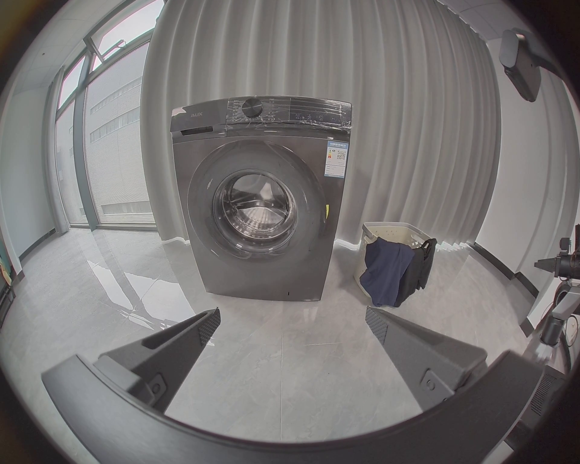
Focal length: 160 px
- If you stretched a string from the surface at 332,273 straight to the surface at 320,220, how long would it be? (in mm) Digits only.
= 547
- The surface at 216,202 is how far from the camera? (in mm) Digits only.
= 529
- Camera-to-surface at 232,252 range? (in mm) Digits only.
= 619
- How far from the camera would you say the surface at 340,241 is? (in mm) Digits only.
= 1308
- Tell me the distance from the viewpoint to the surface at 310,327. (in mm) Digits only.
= 637
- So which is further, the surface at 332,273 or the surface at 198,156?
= surface at 332,273
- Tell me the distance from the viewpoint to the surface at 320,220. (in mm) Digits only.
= 551
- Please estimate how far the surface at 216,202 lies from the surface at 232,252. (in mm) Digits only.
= 212
